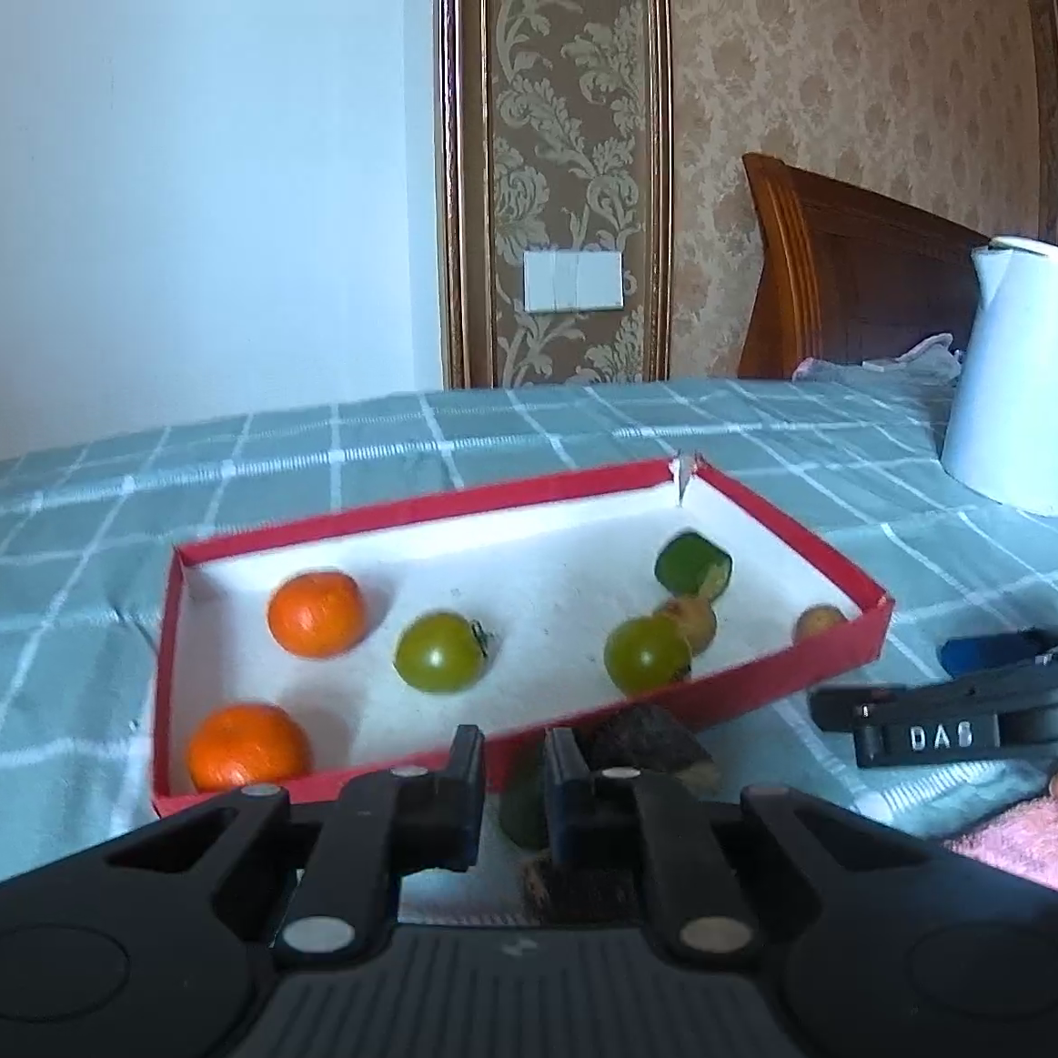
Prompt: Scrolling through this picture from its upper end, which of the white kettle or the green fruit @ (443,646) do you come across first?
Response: The white kettle

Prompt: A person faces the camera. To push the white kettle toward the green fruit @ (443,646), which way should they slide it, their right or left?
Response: Right

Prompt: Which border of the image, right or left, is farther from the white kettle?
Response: Left

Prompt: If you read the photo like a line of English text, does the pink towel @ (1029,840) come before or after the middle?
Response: After

